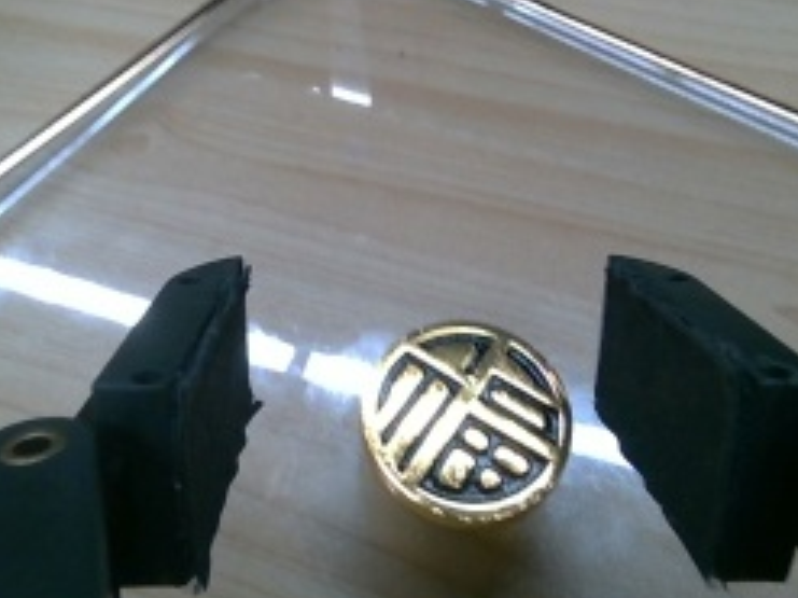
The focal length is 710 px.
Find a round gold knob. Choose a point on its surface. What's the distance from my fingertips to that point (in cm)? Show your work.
Where the fingertips would meet: at (419, 299), depth ≈ 11.2 cm
Round gold knob: at (466, 402), depth ≈ 11.6 cm
Ahead = object depth − fingertip depth = 11.6 − 11.2 = 0.4 cm
Right of the fingertips ≈ 0.8 cm
Down from the fingertips ≈ 1.7 cm
Distance = √(ahead² + right² + down²) = √(0.4² + 0.8² + 1.7²) = 1.9 cm
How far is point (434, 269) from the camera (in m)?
0.160
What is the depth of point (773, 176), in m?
0.174
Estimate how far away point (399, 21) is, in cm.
20.7
